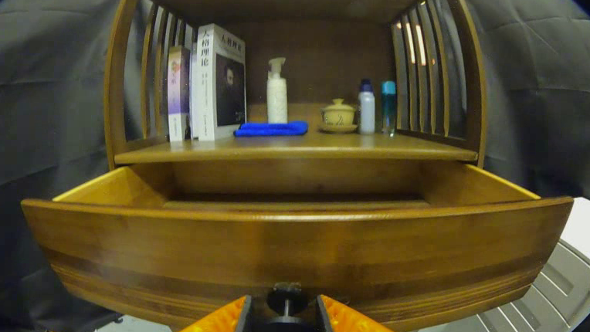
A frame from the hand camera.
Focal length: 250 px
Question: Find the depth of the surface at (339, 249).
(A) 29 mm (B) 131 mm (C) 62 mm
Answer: (B) 131 mm

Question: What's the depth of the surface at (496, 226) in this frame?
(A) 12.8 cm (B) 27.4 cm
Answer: (A) 12.8 cm

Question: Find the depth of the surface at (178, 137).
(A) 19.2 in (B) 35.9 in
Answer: (A) 19.2 in

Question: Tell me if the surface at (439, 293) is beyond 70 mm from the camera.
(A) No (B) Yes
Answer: (B) Yes

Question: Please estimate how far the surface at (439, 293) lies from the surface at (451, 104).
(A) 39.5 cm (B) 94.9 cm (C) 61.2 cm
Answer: (A) 39.5 cm

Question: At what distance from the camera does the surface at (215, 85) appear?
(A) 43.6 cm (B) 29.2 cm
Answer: (A) 43.6 cm

